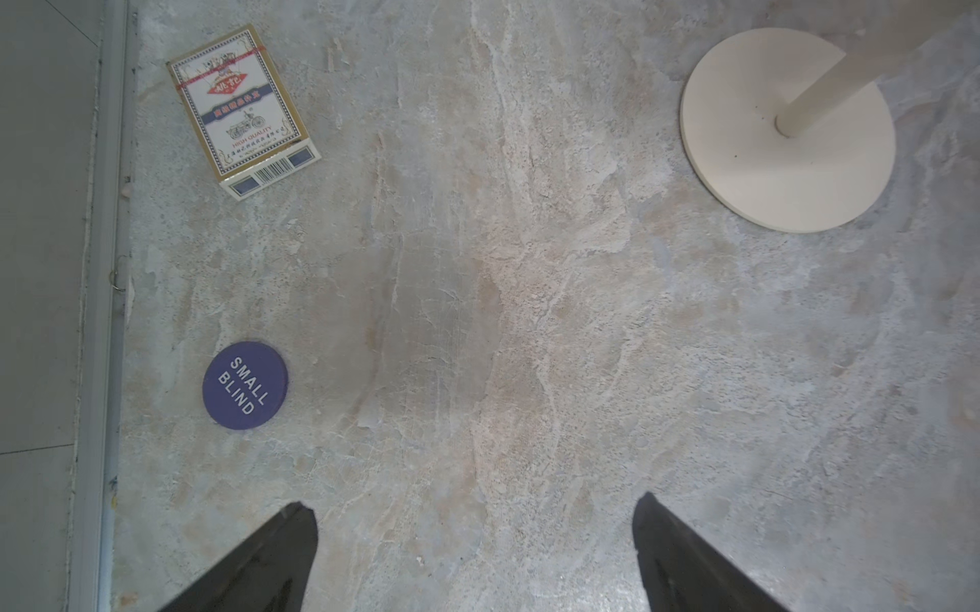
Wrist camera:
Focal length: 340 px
<question>Distance of the purple disc at x=246, y=379 from the lens (inches)? Digits only.</question>
<answer>7.7</answer>
